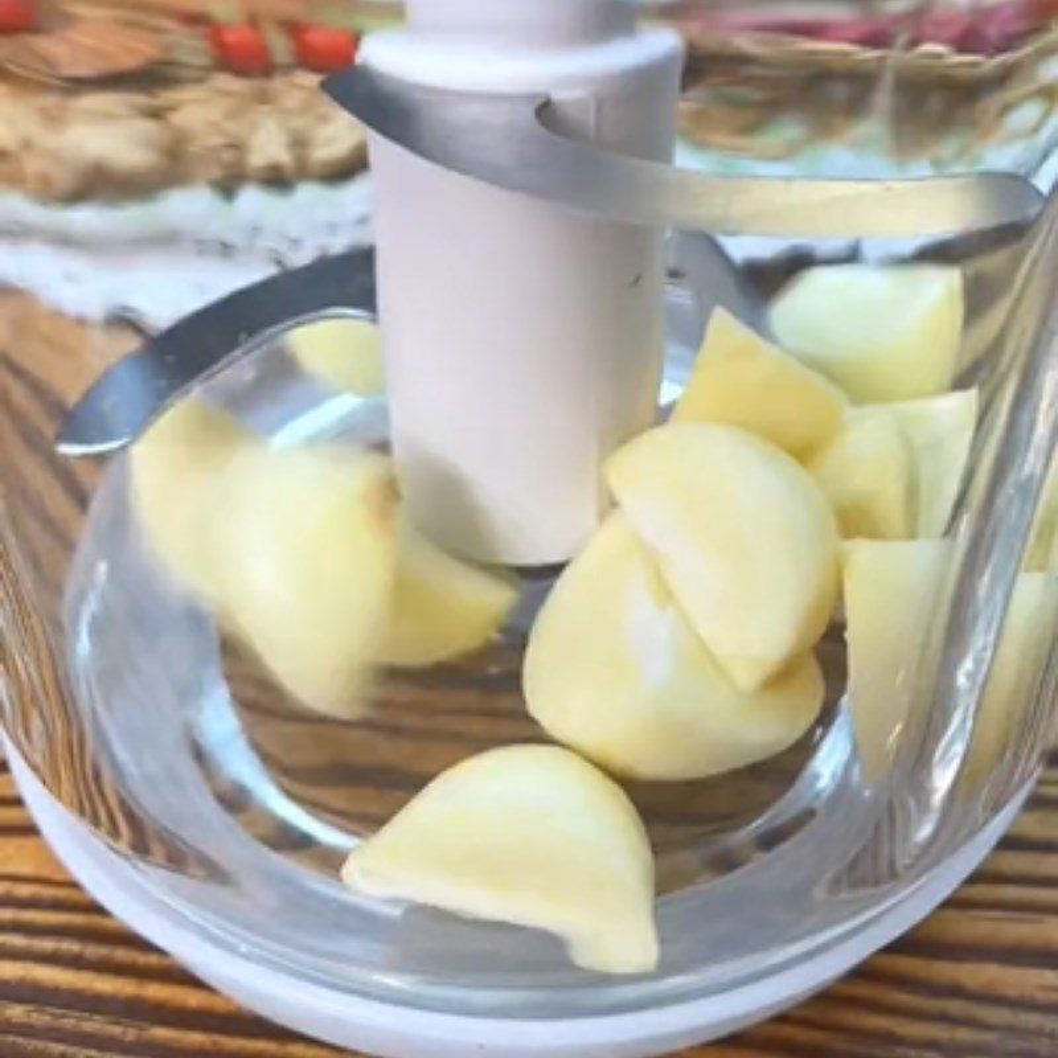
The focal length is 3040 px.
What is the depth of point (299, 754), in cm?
44.9
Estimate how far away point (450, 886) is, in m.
0.404
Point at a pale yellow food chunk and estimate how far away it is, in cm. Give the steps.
Pixel: (525, 854)
Opposite edges: (390, 820), (652, 886)
Apparent size = sqrt((652 - 390)^2 + (886 - 820)^2) = 270 px
True size: about 3.6 cm
Distance = focal length * true size / apparent size = 3040 * 3.6 / 270 = 40.5 cm
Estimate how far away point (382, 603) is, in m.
0.421
